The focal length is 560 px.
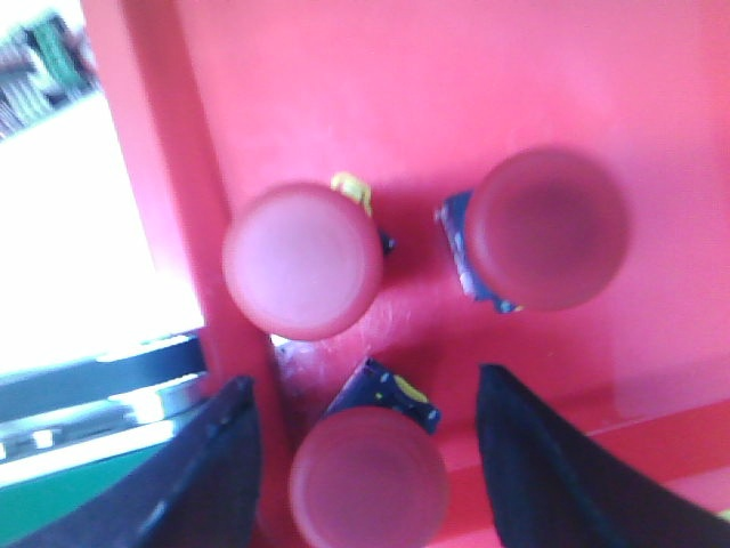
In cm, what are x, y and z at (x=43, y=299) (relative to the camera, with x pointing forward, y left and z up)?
(21.8, 12.2, -1.5)

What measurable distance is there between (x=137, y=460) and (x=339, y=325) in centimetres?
6.2

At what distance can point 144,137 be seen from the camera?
0.599 feet

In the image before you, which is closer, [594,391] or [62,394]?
[62,394]

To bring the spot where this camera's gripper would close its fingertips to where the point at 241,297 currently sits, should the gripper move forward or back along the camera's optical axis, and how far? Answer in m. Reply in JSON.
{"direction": "forward", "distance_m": 0.018}

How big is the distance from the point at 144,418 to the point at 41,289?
105mm

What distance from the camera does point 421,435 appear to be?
0.135 meters

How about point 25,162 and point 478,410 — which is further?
point 25,162

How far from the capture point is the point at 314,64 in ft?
0.692

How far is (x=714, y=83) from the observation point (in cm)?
20.6

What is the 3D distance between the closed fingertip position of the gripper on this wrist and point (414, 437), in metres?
0.022

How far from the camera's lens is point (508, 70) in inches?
8.20

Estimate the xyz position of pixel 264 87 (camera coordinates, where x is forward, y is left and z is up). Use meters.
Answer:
(0.211, 0.037, 0.065)

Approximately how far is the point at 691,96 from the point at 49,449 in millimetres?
235

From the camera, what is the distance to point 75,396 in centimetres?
14.7

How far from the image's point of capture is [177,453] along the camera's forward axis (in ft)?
0.273

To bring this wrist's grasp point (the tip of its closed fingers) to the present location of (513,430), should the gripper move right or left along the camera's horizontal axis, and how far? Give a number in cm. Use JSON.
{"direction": "right", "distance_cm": 2.1}

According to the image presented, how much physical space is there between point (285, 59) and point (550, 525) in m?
0.182

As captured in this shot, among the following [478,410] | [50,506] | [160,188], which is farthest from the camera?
[160,188]

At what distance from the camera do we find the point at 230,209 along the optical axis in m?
0.210

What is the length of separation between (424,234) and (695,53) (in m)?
0.118

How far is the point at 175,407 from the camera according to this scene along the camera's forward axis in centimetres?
14.5

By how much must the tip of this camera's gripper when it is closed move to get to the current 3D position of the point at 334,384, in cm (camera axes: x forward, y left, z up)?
(9.2, 1.3, -1.4)

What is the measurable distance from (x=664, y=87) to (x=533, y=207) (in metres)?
0.114

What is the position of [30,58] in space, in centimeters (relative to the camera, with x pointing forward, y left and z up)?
(21.2, 12.4, 7.6)

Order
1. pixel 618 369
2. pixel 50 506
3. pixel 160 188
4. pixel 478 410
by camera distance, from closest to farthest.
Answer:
pixel 478 410 → pixel 50 506 → pixel 160 188 → pixel 618 369

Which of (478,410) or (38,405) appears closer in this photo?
(478,410)
